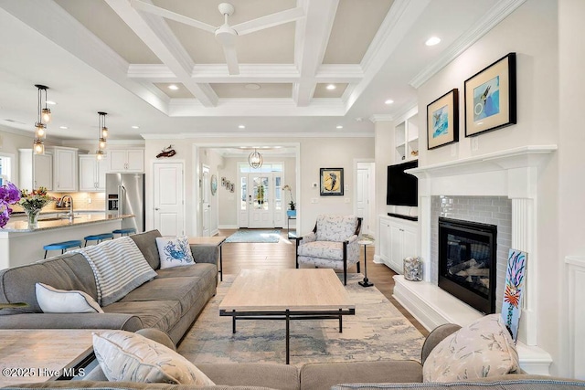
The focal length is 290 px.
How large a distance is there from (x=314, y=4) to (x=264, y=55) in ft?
4.20

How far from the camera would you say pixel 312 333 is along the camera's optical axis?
262 cm

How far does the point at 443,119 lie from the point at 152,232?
3455mm

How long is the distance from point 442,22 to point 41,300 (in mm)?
3379

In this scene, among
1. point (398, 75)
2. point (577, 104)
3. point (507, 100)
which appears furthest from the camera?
point (398, 75)

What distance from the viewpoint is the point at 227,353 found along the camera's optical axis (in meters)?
2.30

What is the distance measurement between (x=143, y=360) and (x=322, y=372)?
80 cm

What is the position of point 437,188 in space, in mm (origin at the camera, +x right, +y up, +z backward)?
(1516, 67, -3051)

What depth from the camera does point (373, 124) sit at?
584 centimetres

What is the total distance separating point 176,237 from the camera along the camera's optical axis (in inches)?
135

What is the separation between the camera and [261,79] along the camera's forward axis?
149 inches

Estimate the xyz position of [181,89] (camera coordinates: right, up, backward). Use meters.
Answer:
(-1.73, 1.64, -4.54)

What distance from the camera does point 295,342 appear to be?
2.48m

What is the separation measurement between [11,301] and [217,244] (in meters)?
2.14

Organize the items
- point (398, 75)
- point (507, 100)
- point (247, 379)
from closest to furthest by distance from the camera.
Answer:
point (247, 379)
point (507, 100)
point (398, 75)

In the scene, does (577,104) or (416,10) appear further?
(416,10)

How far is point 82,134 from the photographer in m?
6.71

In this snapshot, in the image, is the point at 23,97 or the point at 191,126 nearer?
the point at 23,97

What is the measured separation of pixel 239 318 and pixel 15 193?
4.92 feet

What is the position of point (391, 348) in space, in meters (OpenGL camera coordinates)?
(0.81, -1.25, -2.38)

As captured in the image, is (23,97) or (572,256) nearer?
(572,256)

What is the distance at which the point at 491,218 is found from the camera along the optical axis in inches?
94.3

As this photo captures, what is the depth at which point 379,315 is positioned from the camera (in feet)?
9.86
